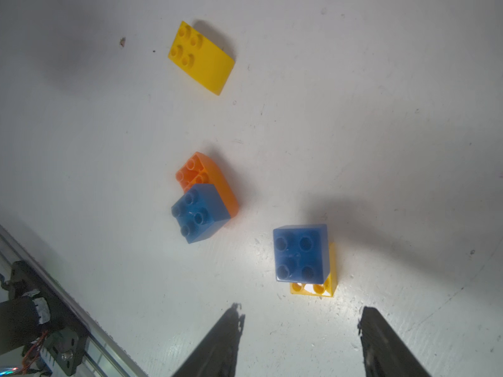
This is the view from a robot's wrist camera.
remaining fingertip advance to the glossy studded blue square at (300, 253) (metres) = 0.03
